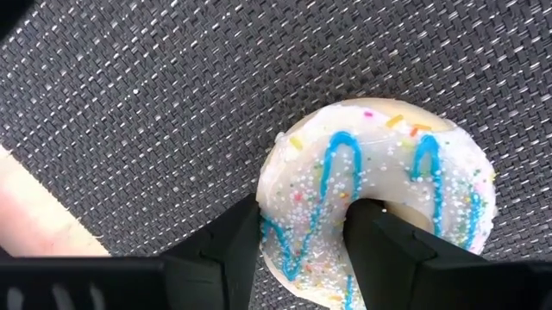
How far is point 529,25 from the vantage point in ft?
0.300

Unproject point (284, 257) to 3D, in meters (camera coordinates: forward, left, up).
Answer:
(0.099, -0.002, -0.035)

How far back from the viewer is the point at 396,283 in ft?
0.216

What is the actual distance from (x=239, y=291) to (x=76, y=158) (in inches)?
4.23

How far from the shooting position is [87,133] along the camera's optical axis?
12.3 cm

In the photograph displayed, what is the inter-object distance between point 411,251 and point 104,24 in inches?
5.01

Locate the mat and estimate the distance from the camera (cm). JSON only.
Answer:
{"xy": [172, 102], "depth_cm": 11.4}

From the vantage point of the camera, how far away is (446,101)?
102mm

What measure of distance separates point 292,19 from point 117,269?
0.092 metres

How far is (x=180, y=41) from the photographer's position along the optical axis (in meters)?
0.104

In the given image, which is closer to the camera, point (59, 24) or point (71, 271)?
point (71, 271)

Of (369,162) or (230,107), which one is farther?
(230,107)

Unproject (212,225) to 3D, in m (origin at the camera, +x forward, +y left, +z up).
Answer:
(0.076, 0.018, -0.018)

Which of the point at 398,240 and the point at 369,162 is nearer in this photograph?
the point at 398,240

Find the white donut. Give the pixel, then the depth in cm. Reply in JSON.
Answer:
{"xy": [385, 164], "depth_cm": 8.7}

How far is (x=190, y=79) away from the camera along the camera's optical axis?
4.30 inches

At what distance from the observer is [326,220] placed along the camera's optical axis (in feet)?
0.307

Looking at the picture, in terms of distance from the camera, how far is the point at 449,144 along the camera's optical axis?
84 millimetres

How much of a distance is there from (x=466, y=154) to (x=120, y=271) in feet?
0.308
